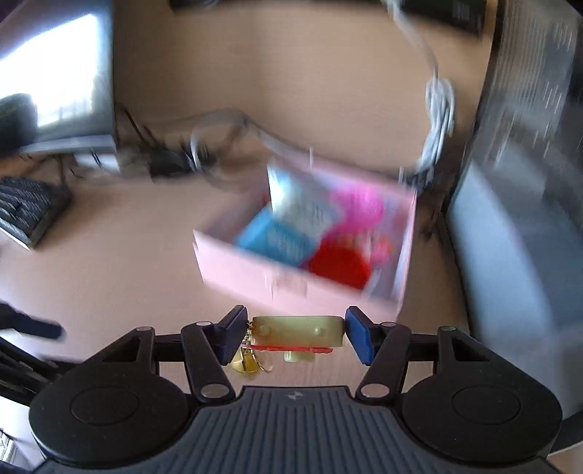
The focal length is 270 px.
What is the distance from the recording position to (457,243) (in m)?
0.30

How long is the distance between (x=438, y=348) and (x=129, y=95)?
63.7cm

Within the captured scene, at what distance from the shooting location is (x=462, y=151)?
34.0cm

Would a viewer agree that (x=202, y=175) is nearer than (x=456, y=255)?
No

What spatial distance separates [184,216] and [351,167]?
27.9cm

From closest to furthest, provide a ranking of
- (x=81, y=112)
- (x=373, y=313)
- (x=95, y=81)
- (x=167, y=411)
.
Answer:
(x=167, y=411), (x=373, y=313), (x=95, y=81), (x=81, y=112)

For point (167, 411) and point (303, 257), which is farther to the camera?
point (303, 257)

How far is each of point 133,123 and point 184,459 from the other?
0.62 metres

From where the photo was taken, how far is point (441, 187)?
0.39 m

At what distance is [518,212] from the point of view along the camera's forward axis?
0.687ft

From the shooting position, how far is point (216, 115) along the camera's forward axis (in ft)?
1.31

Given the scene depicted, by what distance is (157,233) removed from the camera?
13.18 inches

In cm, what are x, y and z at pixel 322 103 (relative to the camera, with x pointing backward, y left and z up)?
(-38.1, -4.4, 22.7)

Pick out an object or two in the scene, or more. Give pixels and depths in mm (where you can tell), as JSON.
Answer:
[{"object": "red round lid", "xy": [341, 266], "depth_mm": 276}, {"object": "black keyboard", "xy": [26, 210]}, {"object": "gold metal ring", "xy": [250, 361]}]

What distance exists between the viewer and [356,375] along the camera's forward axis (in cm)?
21.9

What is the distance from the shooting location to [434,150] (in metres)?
0.35

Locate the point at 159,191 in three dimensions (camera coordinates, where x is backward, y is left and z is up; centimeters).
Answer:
(-40.5, 22.5, 9.4)

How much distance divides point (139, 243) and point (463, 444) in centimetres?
37.3
